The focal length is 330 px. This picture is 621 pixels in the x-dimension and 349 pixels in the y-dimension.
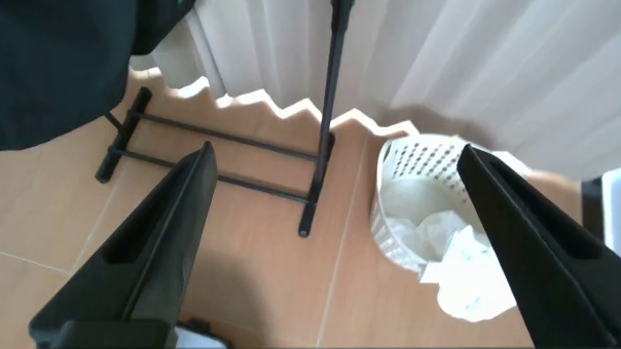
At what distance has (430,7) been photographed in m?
0.778

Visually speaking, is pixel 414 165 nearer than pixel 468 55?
No

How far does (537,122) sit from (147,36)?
3.739 ft

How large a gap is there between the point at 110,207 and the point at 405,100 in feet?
3.696

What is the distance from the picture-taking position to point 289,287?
1.137m

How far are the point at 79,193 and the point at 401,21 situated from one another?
1248 mm

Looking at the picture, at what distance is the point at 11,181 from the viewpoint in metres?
1.235

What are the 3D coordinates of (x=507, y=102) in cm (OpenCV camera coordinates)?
(60.7, -22.3, 100.7)

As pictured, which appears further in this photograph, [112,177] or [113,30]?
[112,177]

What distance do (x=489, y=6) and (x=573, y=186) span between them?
0.971m

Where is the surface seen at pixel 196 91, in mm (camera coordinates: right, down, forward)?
(-480, -349, 1404)

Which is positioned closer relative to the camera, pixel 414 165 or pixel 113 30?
pixel 113 30

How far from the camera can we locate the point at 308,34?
3.343 ft

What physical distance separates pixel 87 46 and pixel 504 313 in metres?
1.371

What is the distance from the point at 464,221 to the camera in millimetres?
1136

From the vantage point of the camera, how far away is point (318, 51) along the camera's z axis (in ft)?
3.518

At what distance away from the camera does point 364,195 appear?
1270 millimetres

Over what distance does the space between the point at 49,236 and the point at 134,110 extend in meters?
0.549

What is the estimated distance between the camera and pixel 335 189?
1274 mm

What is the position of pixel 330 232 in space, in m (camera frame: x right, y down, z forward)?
(0.074, 0.213, 1.213)

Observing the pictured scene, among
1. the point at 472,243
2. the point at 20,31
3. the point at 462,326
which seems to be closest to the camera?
the point at 20,31

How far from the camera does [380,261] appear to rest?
1184mm

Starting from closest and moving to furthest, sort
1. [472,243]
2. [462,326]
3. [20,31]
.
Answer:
[20,31] < [472,243] < [462,326]
